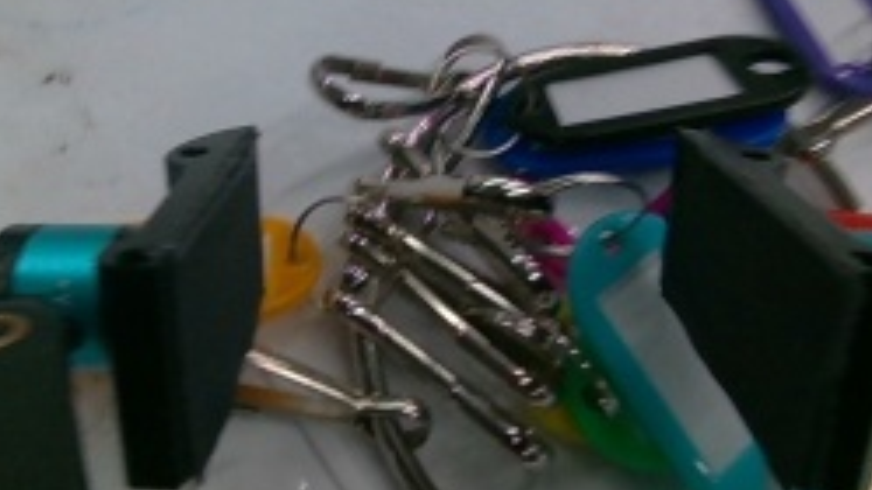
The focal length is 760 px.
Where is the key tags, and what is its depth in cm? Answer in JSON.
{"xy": [656, 92], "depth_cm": 12.3}
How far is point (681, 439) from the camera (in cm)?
10.1
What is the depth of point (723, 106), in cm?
12.0
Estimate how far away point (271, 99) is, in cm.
13.7
